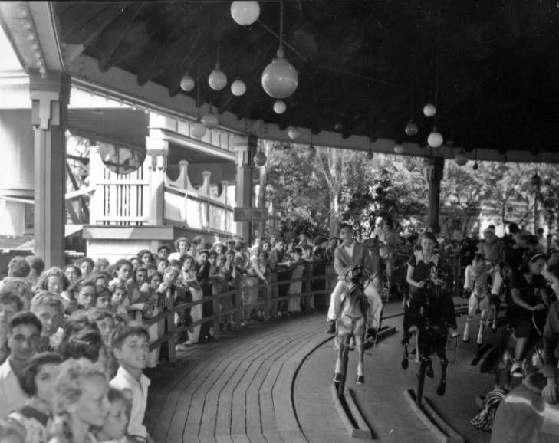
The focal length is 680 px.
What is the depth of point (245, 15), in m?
5.973
